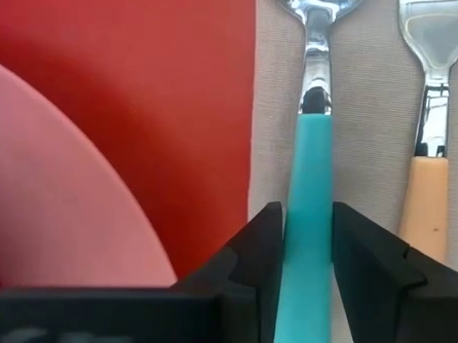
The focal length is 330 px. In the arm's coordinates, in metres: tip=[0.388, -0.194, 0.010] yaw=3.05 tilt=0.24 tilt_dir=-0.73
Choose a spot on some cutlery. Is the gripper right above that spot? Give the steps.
Cutlery: pixel (441, 4)
Spot straight below the gripper: (306, 215)
Gap right in the image ≈ 0.034 m
Gap up in the image ≈ 0.063 m
Image right, in the arm's axes = (cos(yaw), sin(yaw)) = (cos(3.05), sin(3.05)) = (-0.996, 0.091)
Image up, in the arm's axes = (-sin(yaw), cos(yaw)) = (-0.091, -0.996)
Move = gap right × image right + gap up × image up = 0.034 × (-0.996, 0.091) + 0.063 × (-0.091, -0.996) = (-0.040, -0.060) m
Target = tip + move = (0.388, -0.194) + (-0.040, -0.060) = (0.348, -0.254) m
Length of the move = √((-0.040)² + (-0.060)²) = 0.072 m
Lined up (within 0.02 m)? 0.072 ≥ 0.02, so no
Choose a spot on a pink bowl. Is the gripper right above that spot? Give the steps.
Pink bowl: pixel (43, 207)
Spot straight below the gripper: (306, 215)
Gap right in the image ≈ -0.098 m
Gap up in the image ≈ -0.003 m
Image right, in the arm's axes = (cos(yaw), sin(yaw)) = (cos(3.05), sin(3.05)) = (-0.996, 0.091)
Image up, in the arm's axes = (-sin(yaw), cos(yaw)) = (-0.091, -0.996)
Move = gap right × image right + gap up × image up = -0.098 × (-0.996, 0.091) + (-0.003) × (-0.091, -0.996) = (0.098, -0.006) m
Target = tip + move = (0.388, -0.194) + (0.098, -0.006) = (0.486, -0.200) m
Length of the move = √(0.098² + (-0.006)²) = 0.098 m
Lined up (within 0.02 m)? 0.098 ≥ 0.02, so no
